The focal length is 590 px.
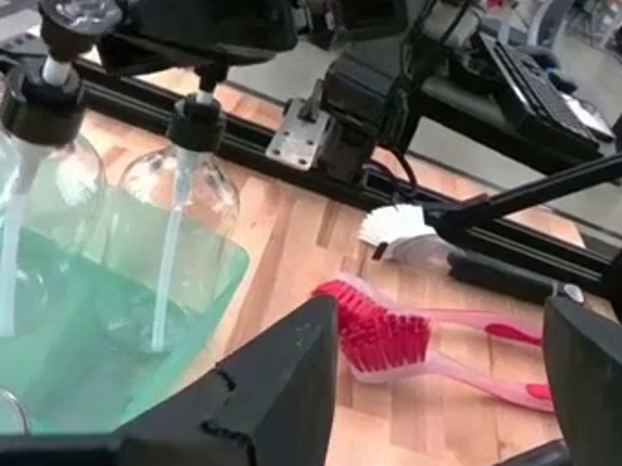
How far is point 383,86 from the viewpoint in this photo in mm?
584

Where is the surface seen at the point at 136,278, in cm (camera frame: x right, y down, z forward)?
(-12.6, 3.3, 45.8)

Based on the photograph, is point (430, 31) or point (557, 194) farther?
point (430, 31)

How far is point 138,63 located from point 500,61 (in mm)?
847

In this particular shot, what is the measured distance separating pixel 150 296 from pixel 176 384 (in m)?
0.081

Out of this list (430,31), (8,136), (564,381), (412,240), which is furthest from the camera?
(430,31)

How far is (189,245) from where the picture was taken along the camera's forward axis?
0.412 meters

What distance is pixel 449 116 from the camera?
0.897 metres

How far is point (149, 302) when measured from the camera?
45.5cm

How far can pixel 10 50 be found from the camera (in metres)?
0.651

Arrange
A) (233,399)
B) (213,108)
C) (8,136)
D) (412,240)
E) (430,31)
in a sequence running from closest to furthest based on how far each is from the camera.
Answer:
(233,399) → (8,136) → (213,108) → (412,240) → (430,31)

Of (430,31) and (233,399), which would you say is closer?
(233,399)

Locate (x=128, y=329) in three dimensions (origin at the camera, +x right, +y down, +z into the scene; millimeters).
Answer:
(-123, 66, 430)

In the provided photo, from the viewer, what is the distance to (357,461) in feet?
1.306

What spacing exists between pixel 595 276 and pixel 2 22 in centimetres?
262.9

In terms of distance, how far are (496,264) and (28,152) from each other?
49.0 centimetres

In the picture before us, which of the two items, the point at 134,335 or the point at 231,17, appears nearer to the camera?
the point at 231,17

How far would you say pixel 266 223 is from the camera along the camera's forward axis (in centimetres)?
58.5

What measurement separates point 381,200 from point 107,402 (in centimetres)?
37.0

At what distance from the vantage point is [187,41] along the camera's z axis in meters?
0.263

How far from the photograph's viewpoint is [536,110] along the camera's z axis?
0.864m

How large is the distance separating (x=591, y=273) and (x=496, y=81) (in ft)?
1.346

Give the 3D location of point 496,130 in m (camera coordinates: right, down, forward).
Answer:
(0.287, -0.158, 0.882)
